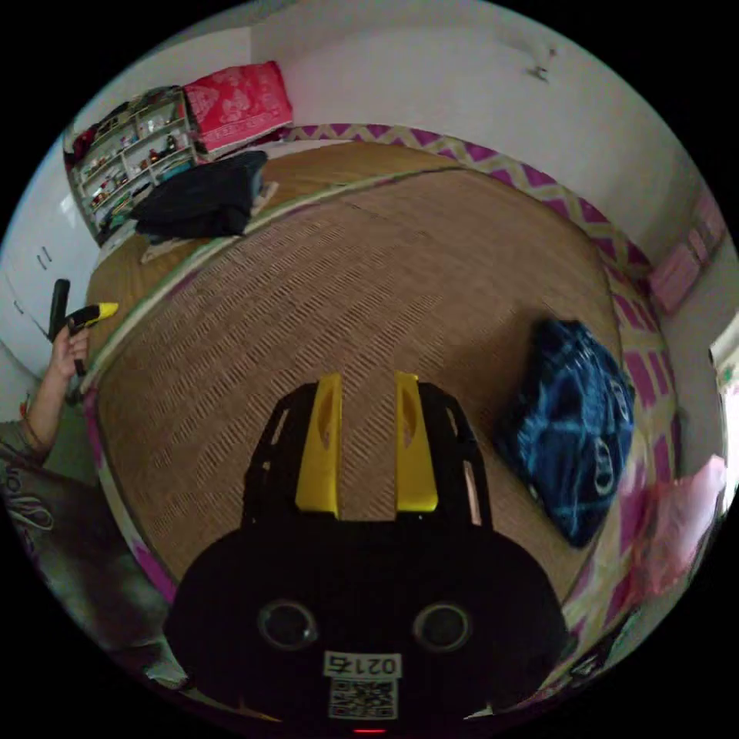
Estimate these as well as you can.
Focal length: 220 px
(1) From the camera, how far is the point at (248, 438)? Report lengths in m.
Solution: The depth is 0.203 metres.
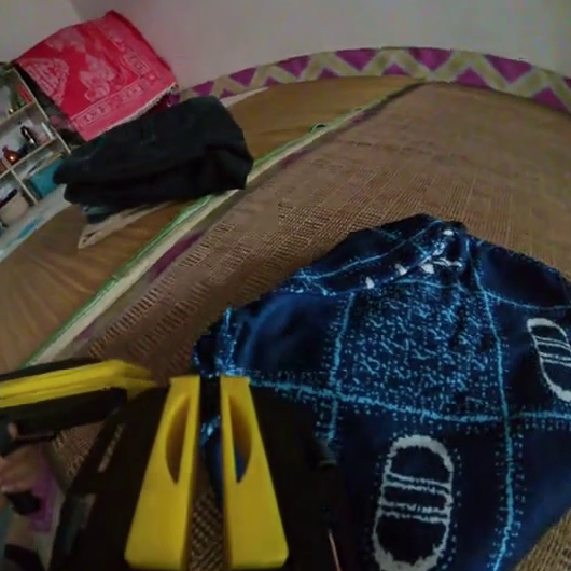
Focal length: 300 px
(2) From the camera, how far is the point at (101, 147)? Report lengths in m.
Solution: The depth is 0.574 metres.
